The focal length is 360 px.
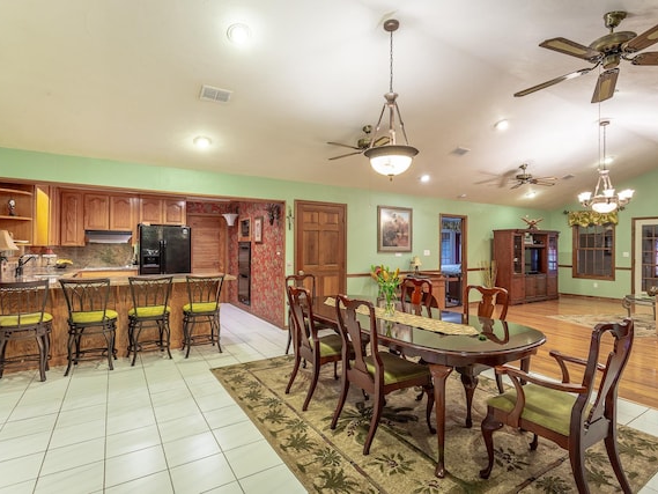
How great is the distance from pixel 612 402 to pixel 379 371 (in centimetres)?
129

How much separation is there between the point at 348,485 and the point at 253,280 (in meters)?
5.24

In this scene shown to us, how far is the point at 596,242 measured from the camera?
8975mm

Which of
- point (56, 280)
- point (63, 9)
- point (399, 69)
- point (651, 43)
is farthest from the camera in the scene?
point (56, 280)

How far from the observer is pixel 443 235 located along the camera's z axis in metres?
8.41

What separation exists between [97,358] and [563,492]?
4.60m

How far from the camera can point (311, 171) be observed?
18.0 feet

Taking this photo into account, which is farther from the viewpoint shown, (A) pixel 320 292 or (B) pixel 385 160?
(A) pixel 320 292

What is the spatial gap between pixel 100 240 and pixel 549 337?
7345 mm

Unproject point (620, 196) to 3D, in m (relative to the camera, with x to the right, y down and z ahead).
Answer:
(4.90, -0.86, 5.85)

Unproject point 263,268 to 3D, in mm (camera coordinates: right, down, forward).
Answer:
(-1180, 396, 6503)

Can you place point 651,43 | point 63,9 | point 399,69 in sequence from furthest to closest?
point 399,69
point 63,9
point 651,43

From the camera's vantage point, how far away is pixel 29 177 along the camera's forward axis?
4136mm

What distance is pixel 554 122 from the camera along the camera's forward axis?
496 cm

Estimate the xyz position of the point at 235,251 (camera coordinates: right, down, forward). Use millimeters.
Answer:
(-2075, 102, 8051)

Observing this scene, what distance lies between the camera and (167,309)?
4.32 meters

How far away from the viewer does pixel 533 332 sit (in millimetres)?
2551

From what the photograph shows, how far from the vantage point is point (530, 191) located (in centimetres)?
798

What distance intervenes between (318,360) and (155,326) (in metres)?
2.48

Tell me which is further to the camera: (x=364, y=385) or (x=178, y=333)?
(x=178, y=333)

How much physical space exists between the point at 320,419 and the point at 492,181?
229 inches

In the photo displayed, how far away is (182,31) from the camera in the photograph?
277 centimetres

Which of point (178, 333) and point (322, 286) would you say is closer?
point (178, 333)
